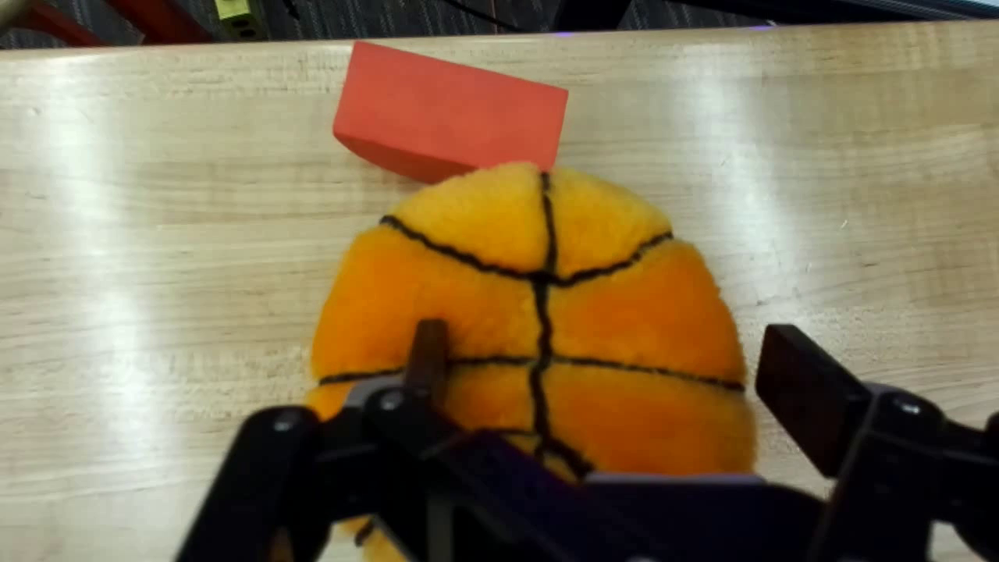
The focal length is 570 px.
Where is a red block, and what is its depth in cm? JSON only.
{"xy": [453, 110], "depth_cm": 20.7}
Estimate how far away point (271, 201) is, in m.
0.240
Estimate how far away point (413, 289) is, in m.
0.152
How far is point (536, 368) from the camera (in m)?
0.141
